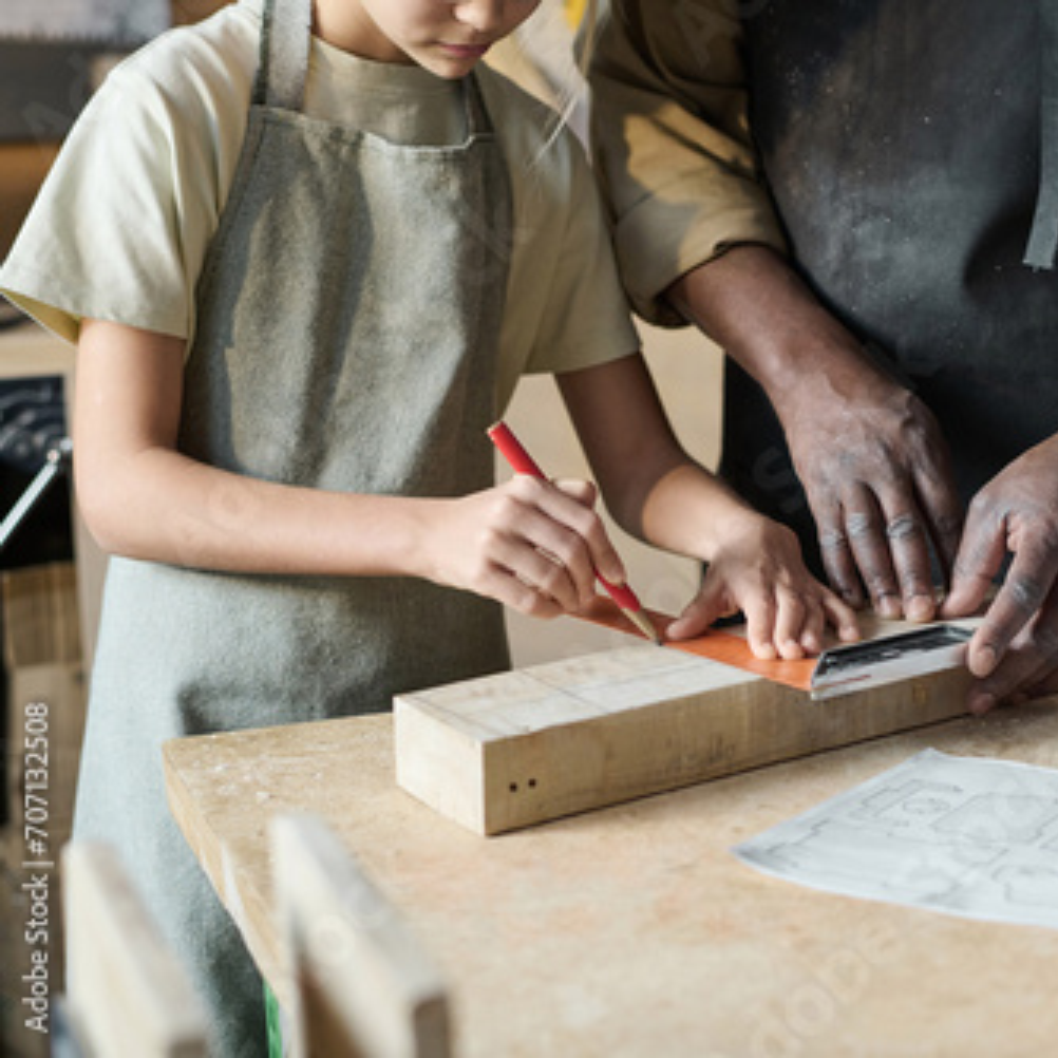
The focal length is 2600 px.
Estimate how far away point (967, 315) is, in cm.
186.9
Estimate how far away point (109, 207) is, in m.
1.610
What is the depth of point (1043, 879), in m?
1.332
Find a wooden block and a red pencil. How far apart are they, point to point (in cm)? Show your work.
Wooden block: pixel (631, 730), depth ≈ 144.8 cm
Red pencil: pixel (536, 473), depth ≈ 155.3 cm
Offset across the image ≈ 15.8 cm
Depth offset = 155.3 - 144.8 = 10.5 cm
Straight-line distance = √(offset across the image² + depth offset²) = √(15.8² + 10.5²) = 19.0 cm
